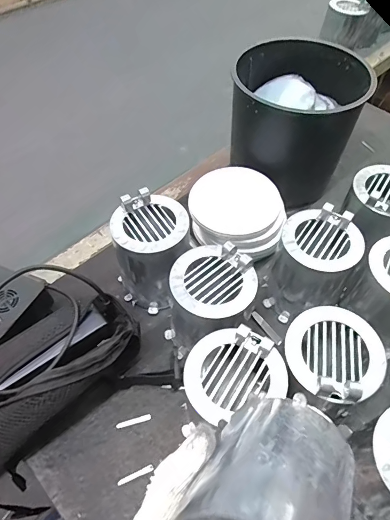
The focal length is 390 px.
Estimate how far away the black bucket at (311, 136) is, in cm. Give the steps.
Edge pixels: (300, 39), (300, 208)
Physical size ~ 24.6 cm
Size in pixels = 208 - 39 = 169 px
Distance from the camera = focal length * physical size / size in pixels = 390 * 24.6 / 169 = 56.8 cm
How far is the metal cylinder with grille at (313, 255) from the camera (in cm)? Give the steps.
Edge pixels: (331, 204), (281, 323)
Physical size ~ 15.2 cm
Size in pixels = sqrt((331 - 281)**2 + (323 - 204)**2) = 129 px
Distance from the camera = focal length * physical size / size in pixels = 390 * 15.2 / 129 = 46.0 cm
